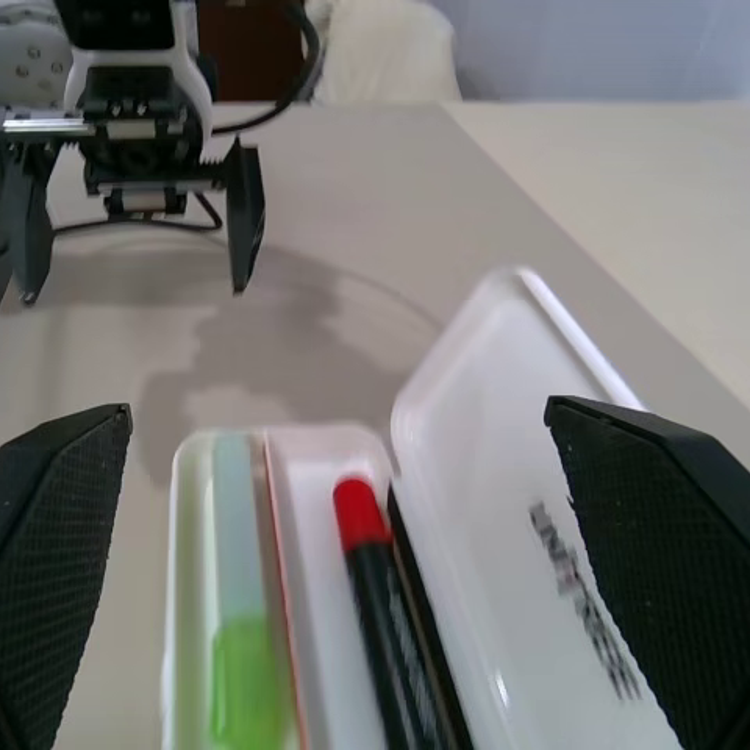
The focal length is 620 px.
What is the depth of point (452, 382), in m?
0.242
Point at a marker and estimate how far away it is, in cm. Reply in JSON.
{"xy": [405, 696], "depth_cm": 19.6}
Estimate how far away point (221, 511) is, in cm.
24.7
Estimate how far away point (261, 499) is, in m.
0.250
